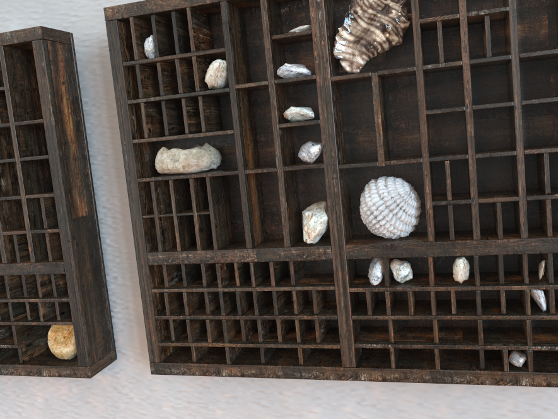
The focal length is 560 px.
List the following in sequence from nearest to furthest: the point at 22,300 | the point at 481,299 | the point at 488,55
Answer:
the point at 488,55, the point at 481,299, the point at 22,300

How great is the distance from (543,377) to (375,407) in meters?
0.19

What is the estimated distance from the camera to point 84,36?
2.30ft

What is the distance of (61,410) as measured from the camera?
30.4 inches

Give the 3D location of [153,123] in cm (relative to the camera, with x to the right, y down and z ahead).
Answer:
(-14, -10, 62)

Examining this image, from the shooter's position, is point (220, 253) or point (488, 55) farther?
point (220, 253)

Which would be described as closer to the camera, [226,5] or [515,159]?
[515,159]

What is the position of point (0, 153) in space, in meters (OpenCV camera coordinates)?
(-0.34, -0.07, 0.69)

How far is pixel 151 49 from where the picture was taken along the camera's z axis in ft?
1.96

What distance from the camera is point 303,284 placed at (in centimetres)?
59

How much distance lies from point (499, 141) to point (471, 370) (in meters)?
0.23

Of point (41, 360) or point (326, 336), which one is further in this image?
point (41, 360)

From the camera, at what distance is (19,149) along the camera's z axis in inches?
26.1

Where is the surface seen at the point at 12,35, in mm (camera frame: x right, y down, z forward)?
(-303, -198, 638)

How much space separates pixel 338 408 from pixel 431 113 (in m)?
0.35

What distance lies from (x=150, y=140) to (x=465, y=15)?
34 centimetres

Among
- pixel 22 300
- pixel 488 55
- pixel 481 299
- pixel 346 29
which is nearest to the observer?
pixel 488 55

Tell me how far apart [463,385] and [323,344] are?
6.4 inches

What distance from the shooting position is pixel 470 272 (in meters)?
0.54

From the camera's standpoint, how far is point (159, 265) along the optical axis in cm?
66

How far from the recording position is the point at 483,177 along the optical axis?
22.1 inches

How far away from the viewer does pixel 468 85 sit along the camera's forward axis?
504 millimetres

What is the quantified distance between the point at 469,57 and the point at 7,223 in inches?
22.2
